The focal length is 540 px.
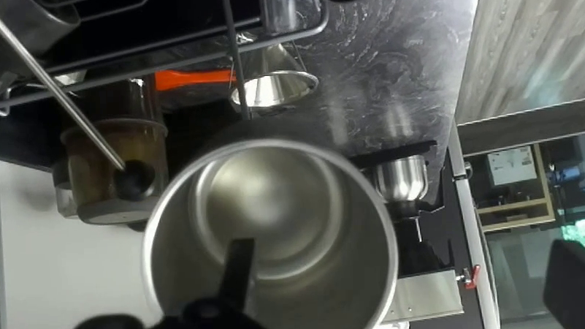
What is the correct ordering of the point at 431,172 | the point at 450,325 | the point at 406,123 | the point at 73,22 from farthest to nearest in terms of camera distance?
the point at 450,325
the point at 431,172
the point at 406,123
the point at 73,22

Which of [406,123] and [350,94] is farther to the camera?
[406,123]

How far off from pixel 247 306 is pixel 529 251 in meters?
5.666

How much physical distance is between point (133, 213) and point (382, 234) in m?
0.435

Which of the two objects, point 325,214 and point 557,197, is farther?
point 557,197

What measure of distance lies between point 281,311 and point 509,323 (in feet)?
18.497

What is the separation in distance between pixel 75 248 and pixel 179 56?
20.29 inches

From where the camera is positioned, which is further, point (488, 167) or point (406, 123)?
point (488, 167)

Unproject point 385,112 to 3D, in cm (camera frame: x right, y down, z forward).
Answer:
(19.5, -10.6, 111.7)

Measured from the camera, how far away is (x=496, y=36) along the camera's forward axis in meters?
3.308

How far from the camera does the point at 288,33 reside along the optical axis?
1.081ft

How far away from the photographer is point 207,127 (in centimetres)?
89.0

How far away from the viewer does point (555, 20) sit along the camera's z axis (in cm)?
315.3

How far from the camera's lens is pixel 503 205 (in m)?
5.390

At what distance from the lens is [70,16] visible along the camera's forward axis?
0.324 metres

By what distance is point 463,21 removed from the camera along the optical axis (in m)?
0.733

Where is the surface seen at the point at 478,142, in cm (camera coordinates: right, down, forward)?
(184.4, -21.2, 530.6)

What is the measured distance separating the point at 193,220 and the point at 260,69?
16.33 inches

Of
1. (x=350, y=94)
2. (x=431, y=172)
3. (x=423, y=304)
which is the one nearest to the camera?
(x=350, y=94)

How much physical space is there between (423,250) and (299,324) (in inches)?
52.10

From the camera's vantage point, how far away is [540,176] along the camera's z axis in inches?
205.32

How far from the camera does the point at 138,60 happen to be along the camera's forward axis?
0.357 metres

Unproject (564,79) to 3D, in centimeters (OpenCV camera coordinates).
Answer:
(215.9, -67.2, 424.2)
